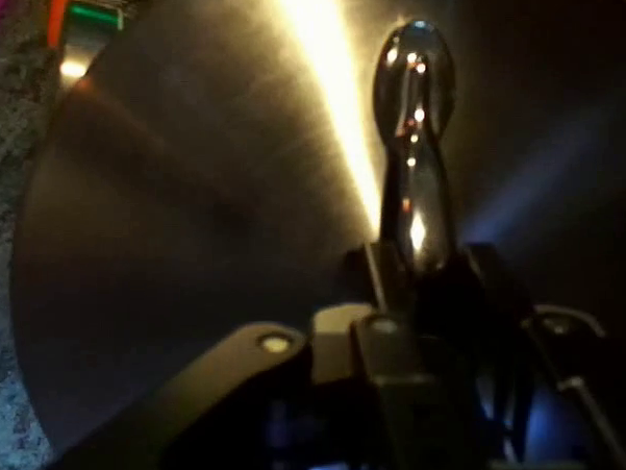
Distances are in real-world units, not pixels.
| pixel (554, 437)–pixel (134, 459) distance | 61 millimeters |
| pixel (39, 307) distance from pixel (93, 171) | 37 millimeters |
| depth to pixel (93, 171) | 176 millimeters |
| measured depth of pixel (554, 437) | 114 millimeters |
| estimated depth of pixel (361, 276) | 154 millimeters |
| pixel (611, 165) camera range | 201 millimeters |
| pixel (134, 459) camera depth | 95 millimeters |
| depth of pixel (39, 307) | 183 millimeters |
